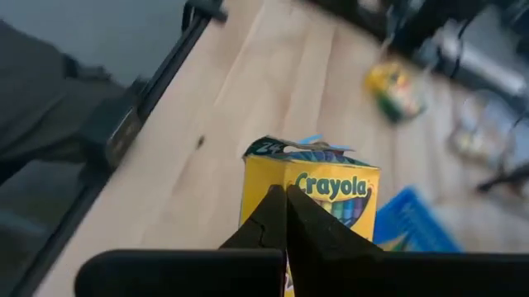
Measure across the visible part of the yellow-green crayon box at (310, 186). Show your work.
Actual size ≈ 6.4 cm
Edges: (245, 179), (377, 195)
Size in the image = √((377 − 245)² + (195 − 179)²) = 133 px
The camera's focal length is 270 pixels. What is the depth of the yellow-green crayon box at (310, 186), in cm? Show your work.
Distance = focal length × actual size / size in the image = 270 × 6.4 / 133 = 13.0 cm
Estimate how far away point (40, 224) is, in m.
0.22
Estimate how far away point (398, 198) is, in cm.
29.6
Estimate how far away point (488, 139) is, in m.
0.52
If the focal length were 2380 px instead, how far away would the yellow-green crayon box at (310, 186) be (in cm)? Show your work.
Distance = focal length × actual size / size in the image = 2380 × 6.4 / 133 = 114.5 cm
